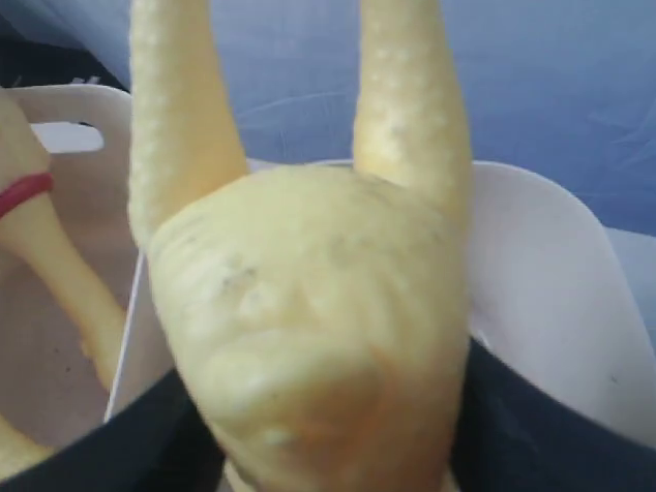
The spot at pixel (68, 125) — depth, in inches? 13.2
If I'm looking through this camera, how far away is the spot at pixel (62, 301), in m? 0.301
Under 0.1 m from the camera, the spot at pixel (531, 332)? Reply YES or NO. NO
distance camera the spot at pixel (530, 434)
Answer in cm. 7.3
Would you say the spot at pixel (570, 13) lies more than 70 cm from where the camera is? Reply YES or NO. NO
